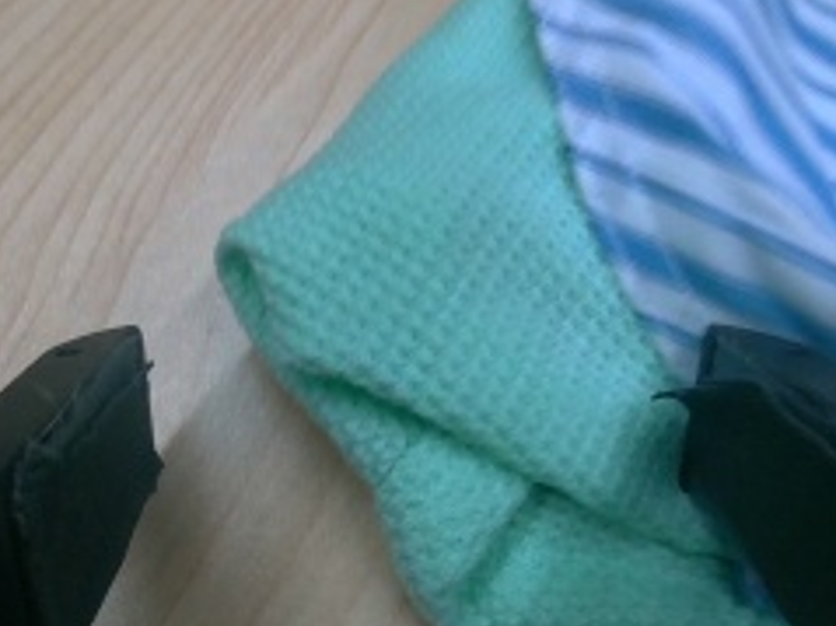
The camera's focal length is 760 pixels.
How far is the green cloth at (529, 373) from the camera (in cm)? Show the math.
Real size ≈ 4.0 cm
Opposite edges: (348, 451), (638, 328)
Apparent size = sqrt((638 - 348)^2 + (451 - 328)^2) = 315 px
Distance = focal length * real size / apparent size = 760 * 4.0 / 315 = 9.7 cm
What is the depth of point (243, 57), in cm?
13.4
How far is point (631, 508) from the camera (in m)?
0.090
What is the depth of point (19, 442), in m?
0.067
